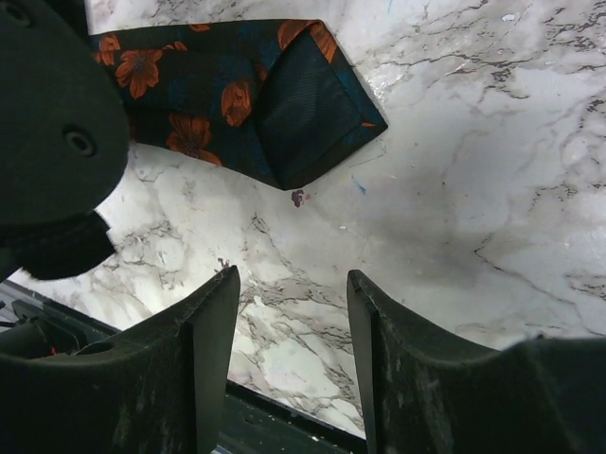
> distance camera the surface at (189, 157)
23.4 centimetres
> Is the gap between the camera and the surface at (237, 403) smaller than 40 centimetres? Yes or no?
yes
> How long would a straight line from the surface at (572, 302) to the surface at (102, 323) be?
39.8 centimetres
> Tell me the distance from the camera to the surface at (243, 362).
25.8 centimetres
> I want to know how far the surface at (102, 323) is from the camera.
37.8 centimetres
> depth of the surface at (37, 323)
45.6 centimetres
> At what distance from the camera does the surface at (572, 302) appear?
13.4 centimetres
